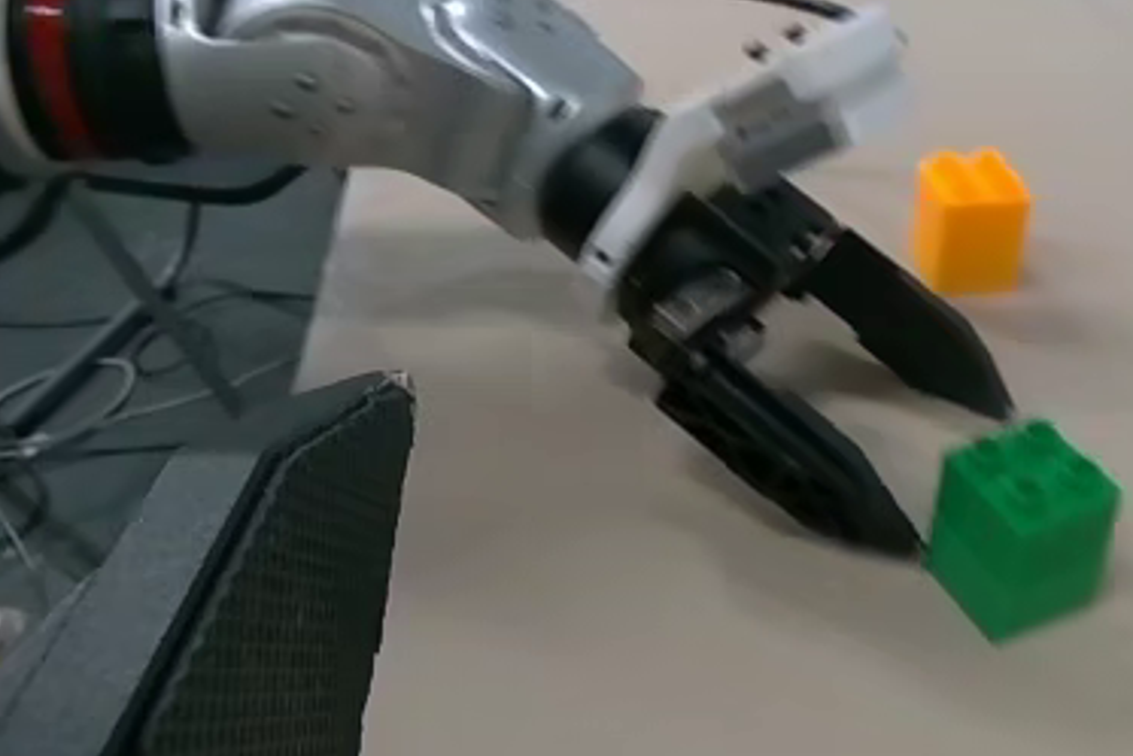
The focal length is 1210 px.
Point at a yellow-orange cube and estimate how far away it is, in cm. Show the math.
Pixel: (973, 201)
Endpoints: (973, 156), (973, 292)
Size in pixels = 292 − 156 = 136 px
Physical size ≈ 4.6 cm
Distance from the camera = focal length × physical size ÷ size in pixels = 1210 × 4.6 ÷ 136 = 40.9 cm
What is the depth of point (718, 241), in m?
0.305
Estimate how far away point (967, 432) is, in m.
0.337
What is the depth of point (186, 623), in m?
0.064
